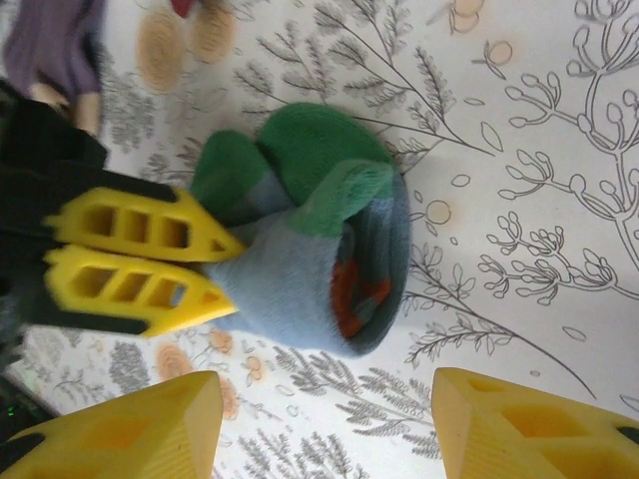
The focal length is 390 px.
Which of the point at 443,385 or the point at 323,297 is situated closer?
the point at 443,385

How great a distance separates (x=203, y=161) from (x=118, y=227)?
0.063 m

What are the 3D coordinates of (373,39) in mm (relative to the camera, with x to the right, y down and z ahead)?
(19, -74, 144)

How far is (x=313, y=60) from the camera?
160mm

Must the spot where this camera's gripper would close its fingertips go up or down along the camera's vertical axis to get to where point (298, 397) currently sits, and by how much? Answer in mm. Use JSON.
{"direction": "down", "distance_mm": 45}

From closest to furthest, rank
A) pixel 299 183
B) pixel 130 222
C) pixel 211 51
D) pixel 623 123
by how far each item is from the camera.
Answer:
pixel 623 123 → pixel 130 222 → pixel 299 183 → pixel 211 51

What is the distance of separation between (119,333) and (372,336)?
89 mm

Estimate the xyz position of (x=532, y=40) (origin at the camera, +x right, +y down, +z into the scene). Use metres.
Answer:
(0.064, -0.061, 0.118)

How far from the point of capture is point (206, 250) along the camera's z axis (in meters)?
0.140

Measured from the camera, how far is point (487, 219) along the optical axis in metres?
0.134

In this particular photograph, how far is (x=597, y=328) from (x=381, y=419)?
9.4cm

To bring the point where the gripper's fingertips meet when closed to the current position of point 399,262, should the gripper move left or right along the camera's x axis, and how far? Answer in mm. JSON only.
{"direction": "right", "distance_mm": 28}

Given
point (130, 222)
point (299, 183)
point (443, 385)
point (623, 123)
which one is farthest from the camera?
point (299, 183)

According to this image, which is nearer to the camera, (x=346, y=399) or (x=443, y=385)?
(x=443, y=385)

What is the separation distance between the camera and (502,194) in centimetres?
13.0

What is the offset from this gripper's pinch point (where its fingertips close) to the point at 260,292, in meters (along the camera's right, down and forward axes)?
(-0.022, -0.018, 0.037)

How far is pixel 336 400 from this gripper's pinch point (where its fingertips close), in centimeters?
10.0

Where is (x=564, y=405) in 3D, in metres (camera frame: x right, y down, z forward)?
(0.044, 0.030, 0.070)

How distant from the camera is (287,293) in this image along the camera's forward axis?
0.124m

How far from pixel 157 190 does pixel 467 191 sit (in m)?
0.108

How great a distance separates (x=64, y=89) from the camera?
24.9cm

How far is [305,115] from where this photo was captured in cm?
15.5

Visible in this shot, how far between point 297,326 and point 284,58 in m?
0.114

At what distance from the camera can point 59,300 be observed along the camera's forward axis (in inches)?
4.75

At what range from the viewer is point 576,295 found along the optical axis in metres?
0.123

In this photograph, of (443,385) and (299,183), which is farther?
(299,183)

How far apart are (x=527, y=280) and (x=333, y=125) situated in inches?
3.51
